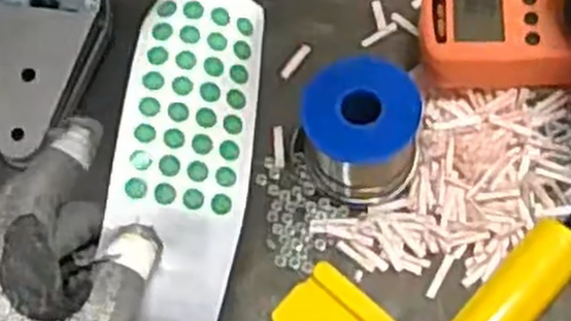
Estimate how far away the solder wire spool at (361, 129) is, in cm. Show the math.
Edge pixels: (361, 54), (361, 203)
True span ≈ 8.6 cm
Span in pixels = 203 − 54 = 149 px
Focal length ≈ 820 px
Depth = focal length × true span / span in pixels = 820 × 8.6 / 149 = 47.3 cm
